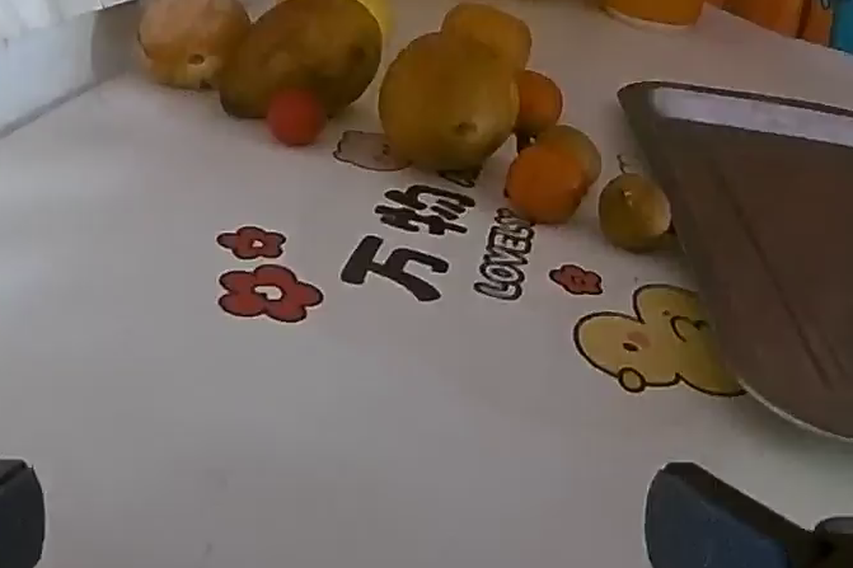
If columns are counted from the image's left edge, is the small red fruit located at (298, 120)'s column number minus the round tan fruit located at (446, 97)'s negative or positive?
negative
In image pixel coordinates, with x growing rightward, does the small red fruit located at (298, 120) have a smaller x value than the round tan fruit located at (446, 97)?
yes
